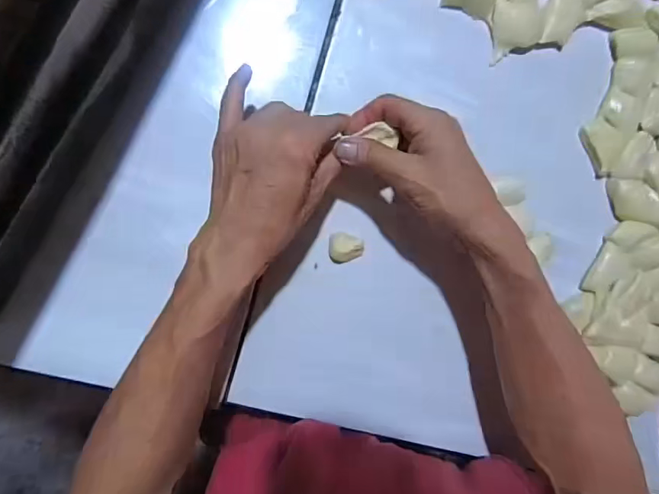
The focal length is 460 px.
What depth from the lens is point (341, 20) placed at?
40.2 centimetres

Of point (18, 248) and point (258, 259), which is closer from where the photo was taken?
point (258, 259)

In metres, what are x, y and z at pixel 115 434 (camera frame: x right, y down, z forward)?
(-0.142, 0.125, 0.308)

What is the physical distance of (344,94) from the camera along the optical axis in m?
0.411

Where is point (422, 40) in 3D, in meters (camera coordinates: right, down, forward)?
(0.085, -0.189, 0.415)

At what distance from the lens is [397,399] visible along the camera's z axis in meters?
0.457

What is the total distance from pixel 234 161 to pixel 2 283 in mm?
212

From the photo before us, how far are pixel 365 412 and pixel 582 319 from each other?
23.1cm

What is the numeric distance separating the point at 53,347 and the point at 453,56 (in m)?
0.432

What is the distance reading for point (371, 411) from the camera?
18.11 inches

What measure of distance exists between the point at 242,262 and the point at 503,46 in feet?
1.013

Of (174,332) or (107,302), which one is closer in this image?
(174,332)

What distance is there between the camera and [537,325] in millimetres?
325

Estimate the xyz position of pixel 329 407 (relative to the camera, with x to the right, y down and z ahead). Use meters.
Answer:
(0.000, 0.162, 0.461)

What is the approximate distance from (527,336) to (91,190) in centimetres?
37.4

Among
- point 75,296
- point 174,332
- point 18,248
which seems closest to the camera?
point 174,332

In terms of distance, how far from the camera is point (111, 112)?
37.6 centimetres

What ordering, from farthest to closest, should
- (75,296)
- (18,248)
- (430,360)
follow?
1. (430,360)
2. (75,296)
3. (18,248)

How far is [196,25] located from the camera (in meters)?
0.387

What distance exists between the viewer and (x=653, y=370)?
452 mm

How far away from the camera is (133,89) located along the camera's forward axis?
38.1cm

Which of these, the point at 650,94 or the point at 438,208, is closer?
the point at 438,208

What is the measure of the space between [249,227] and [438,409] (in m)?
0.273
